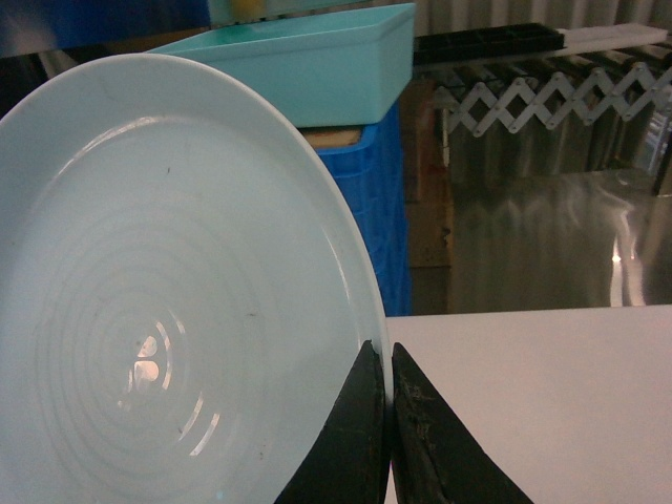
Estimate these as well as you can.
Estimate the distance from the camera to the point at <508, 447>. (Unit: m) 0.363
Estimate the distance from the camera to the point at <312, 120>. (Unit: m) 0.498
Estimate the distance from the camera to the point at <605, 431>. (Unit: m) 0.361
Estimate the distance from the camera to the point at <230, 396>. (Unit: m) 0.121
Estimate the distance from the camera to the point at <440, 412>. (Unit: m) 0.076
Estimate the distance from the camera to the point at <267, 172>. (Unit: m) 0.116
From where this photo was taken, how far away is the point at <213, 184>? (Unit: m) 0.124
